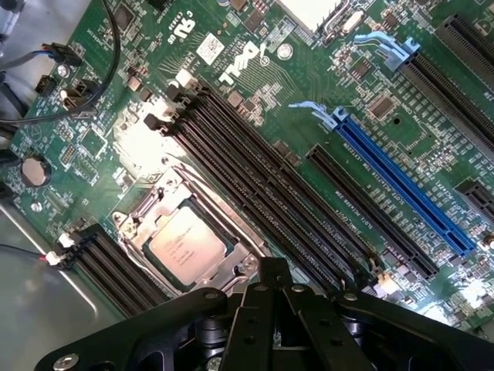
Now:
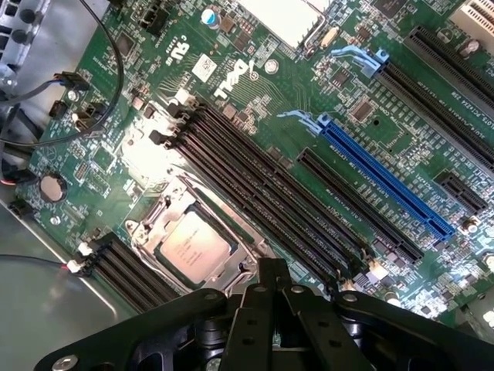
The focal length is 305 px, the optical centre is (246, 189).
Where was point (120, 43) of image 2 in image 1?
[118, 16]
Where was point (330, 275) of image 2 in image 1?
[333, 285]
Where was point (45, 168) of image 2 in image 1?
[29, 150]
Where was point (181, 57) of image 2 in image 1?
[185, 35]
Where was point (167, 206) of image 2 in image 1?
[159, 199]
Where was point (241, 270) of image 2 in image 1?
[236, 274]
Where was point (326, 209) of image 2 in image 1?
[333, 212]
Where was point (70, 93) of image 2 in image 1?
[60, 68]
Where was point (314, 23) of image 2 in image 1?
[337, 5]
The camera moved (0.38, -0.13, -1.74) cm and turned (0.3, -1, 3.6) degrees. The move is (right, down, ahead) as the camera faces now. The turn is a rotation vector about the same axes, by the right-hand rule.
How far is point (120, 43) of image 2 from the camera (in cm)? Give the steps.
Match in image 1: (118, 16)
Lens distortion: small
With the camera's turn undone = (118, 16) rotated by (-0.3, 1, -3.6) degrees = (114, 27)
Shift in y = 27 − 43 = -16 px
Pixels from centre = 27 − 189 = -162 px
Depth = (focal length × move down − pixels from centre × move ahead) / shift = (305 × (-0.13) − (-162) × (-1.74)) / (-16) = (-39.65 − 281.88) / (-16) = -321.53 / (-16) = 20.1 cm
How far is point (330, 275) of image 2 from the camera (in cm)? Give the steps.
Match in image 1: (333, 285)
Lens distortion: small
With the camera's turn undone = (333, 285) rotated by (-0.3, 1, -3.6) degrees = (345, 281)
Shift in x = 345 − 330 = 15 px
Pixels from centre = 345 − 246 = 99 px
Depth = (focal length × move right − pixels from centre × move ahead) / shift = (305 × 0.38 − 99 × (-1.74)) / 15 = (115.9 − (-172.26)) / 15 = 288.16 / 15 = 19.2 cm
